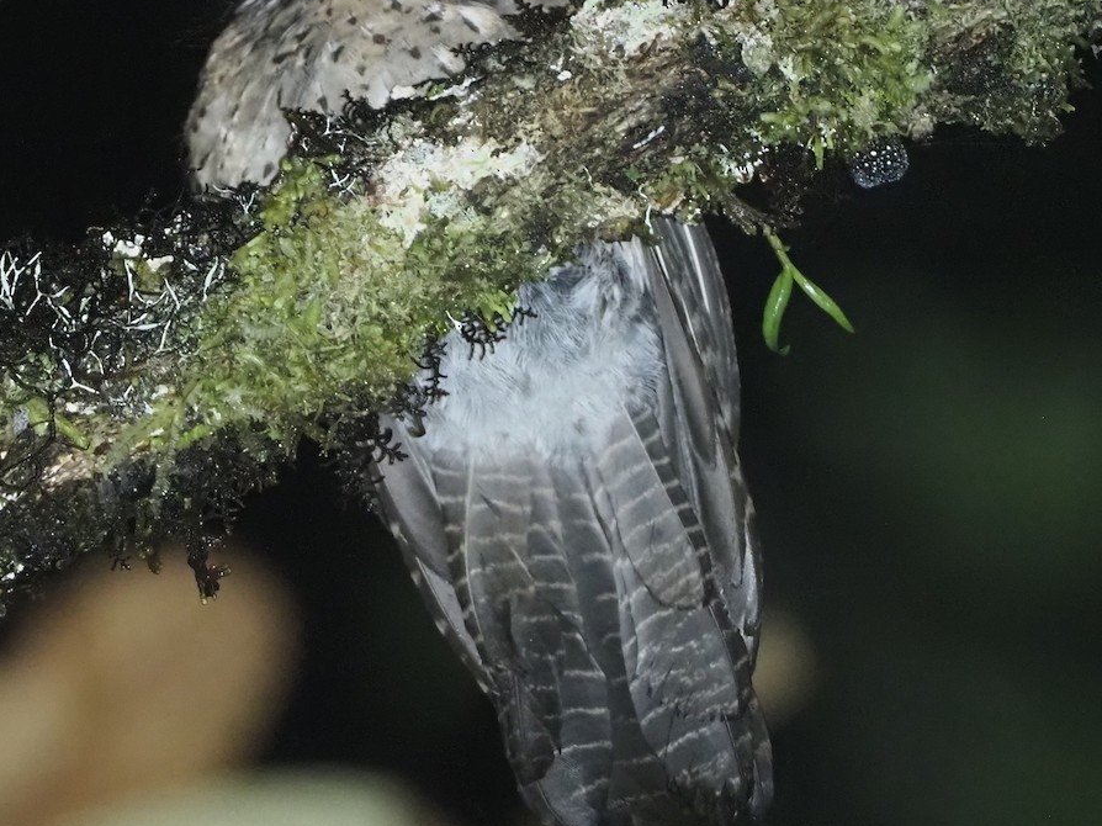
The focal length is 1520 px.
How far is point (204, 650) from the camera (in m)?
0.343
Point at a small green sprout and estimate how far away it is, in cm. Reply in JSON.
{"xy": [787, 291], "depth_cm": 28.6}
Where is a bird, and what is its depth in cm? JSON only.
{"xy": [547, 411], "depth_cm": 33.5}
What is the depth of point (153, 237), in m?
0.233
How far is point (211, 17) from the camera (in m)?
0.365
